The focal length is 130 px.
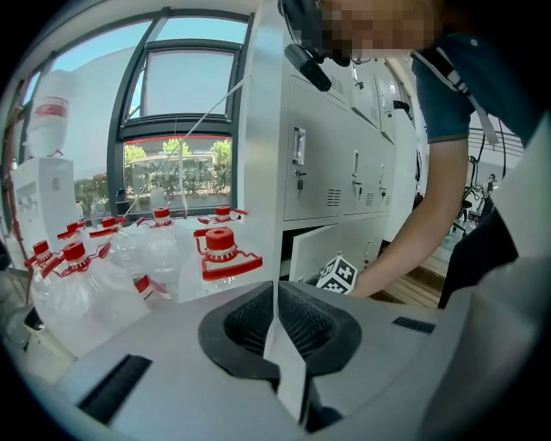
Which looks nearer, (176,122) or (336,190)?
(336,190)

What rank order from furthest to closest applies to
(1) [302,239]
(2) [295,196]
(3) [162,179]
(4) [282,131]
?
1. (3) [162,179]
2. (1) [302,239]
3. (2) [295,196]
4. (4) [282,131]

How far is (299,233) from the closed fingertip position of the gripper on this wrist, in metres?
0.35

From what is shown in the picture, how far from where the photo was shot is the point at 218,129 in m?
0.86

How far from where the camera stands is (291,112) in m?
0.31

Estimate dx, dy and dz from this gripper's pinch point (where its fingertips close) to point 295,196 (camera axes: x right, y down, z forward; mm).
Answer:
(55, -122, 283)

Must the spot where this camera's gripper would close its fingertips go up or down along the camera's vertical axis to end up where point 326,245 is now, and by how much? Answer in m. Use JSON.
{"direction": "down", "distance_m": 0.057}

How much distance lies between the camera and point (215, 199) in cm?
107.2

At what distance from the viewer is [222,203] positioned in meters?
1.11

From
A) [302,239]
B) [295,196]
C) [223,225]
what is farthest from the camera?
[223,225]

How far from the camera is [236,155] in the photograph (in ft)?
3.09

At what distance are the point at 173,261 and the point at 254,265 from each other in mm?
418

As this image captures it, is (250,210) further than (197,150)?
No

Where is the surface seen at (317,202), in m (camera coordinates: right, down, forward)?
(0.146, -0.056, 0.438)

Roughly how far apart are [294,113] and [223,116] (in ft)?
2.84

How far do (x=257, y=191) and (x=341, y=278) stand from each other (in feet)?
1.31

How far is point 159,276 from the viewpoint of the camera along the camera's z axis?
41.6cm

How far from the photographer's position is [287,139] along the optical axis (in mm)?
331

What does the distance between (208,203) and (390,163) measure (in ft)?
4.66

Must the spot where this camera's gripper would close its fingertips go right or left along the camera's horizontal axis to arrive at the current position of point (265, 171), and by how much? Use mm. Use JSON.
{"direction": "left", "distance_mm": 40}

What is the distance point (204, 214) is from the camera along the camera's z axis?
101.5cm

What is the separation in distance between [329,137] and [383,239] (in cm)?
96.6

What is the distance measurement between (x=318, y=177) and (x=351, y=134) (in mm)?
271

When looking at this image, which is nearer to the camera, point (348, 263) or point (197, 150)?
point (348, 263)

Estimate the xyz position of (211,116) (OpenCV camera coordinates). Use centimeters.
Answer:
(-49.8, -79.9, 79.6)

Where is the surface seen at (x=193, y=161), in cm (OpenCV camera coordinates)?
(-66.4, -46.6, 89.9)

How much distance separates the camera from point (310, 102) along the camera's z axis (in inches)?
12.79
